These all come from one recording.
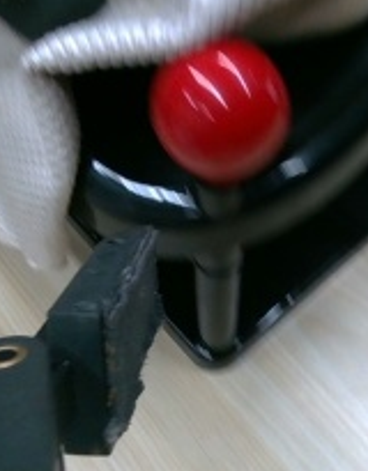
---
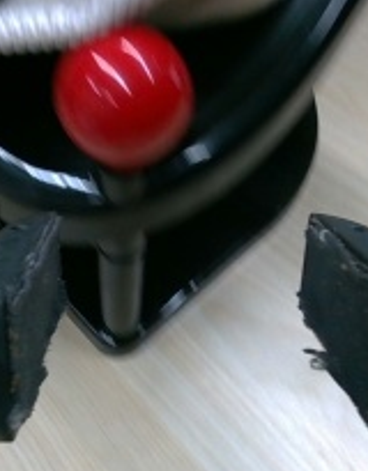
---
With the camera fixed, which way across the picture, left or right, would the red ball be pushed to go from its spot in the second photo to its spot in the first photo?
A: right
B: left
A
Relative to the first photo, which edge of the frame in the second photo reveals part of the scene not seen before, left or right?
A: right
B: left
A
